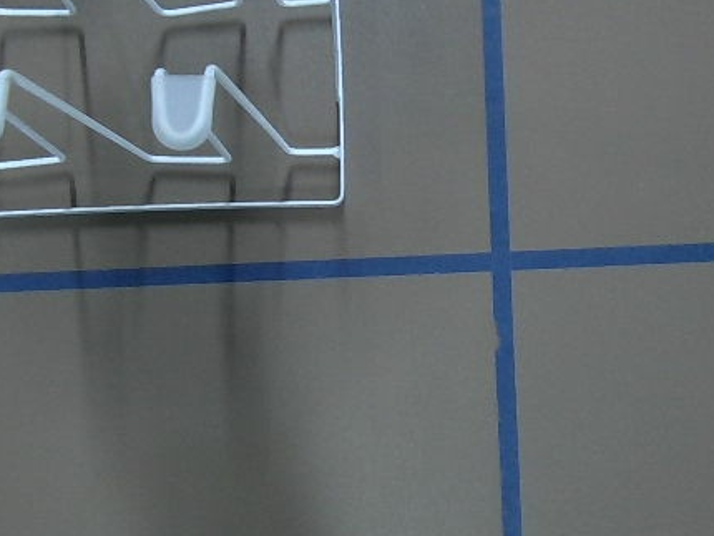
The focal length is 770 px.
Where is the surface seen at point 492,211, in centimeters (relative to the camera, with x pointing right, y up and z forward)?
(6.9, 2.9, 39.9)

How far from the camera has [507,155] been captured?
40.0 centimetres

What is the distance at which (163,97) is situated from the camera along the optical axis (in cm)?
24.0

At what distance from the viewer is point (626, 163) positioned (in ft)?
1.314

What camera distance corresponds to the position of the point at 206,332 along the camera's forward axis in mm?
397

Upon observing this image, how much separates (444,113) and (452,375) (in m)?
0.136

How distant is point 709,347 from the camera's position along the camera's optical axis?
1.315ft

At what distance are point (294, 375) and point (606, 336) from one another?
0.161 m

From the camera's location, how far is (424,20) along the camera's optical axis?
39.9 centimetres

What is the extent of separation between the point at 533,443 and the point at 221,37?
265mm

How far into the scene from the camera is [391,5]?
0.399 m

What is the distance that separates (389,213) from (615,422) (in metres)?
0.157

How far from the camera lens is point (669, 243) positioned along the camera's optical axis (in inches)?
15.78

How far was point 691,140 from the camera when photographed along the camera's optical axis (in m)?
0.401

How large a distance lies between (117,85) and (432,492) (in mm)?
268

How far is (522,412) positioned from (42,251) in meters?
0.263

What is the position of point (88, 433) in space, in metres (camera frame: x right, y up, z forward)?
(-0.140, -0.087, 0.396)

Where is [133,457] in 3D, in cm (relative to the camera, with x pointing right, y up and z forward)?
(-11.7, -9.9, 39.7)
